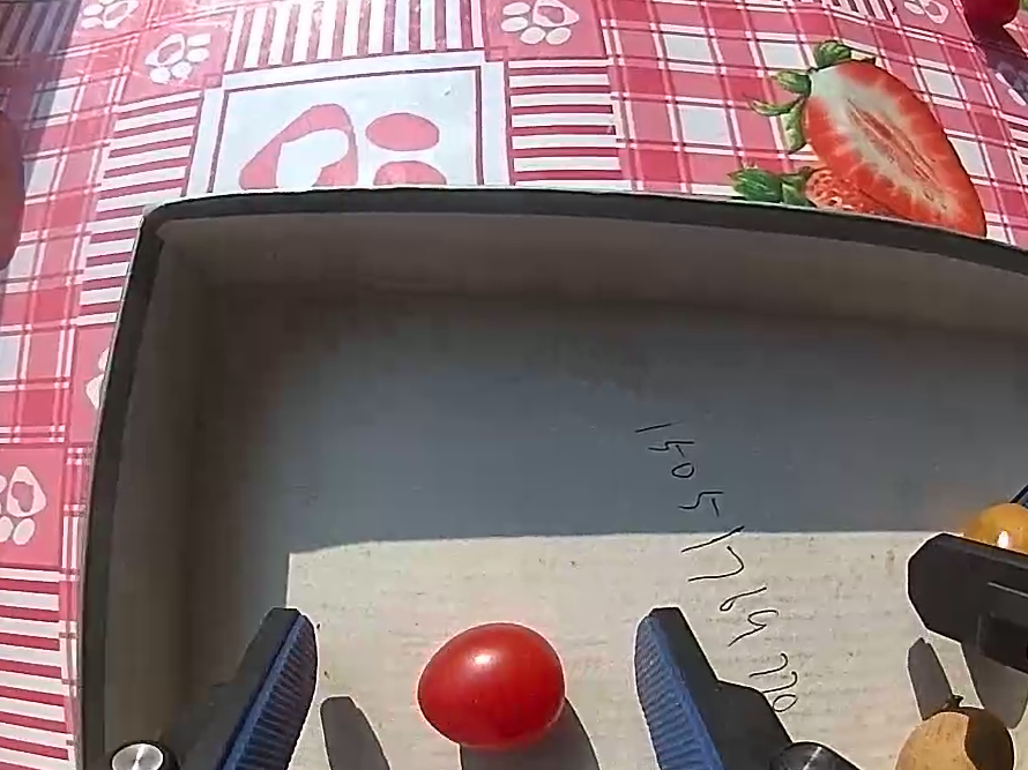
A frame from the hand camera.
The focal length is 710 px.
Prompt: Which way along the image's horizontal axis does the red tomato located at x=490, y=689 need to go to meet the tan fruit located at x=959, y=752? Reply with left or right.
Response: Right.

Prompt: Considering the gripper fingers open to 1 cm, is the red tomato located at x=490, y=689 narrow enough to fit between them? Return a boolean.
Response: False

